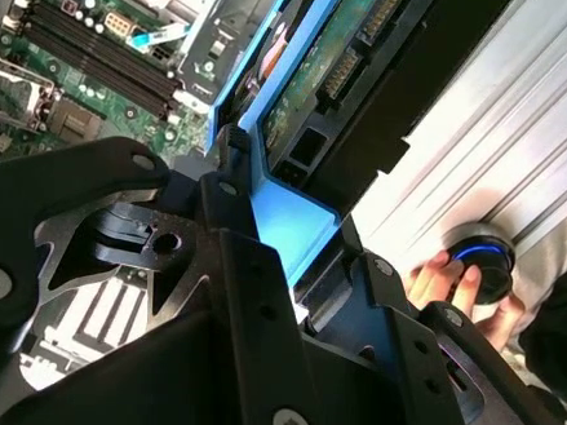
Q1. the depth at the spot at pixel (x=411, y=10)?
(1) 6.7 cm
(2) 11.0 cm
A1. (2)

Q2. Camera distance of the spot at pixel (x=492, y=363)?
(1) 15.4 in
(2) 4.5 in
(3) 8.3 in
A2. (2)

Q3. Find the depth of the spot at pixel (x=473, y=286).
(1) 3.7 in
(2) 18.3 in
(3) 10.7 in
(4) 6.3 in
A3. (2)

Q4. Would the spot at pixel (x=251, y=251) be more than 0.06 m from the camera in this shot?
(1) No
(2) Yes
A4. (2)

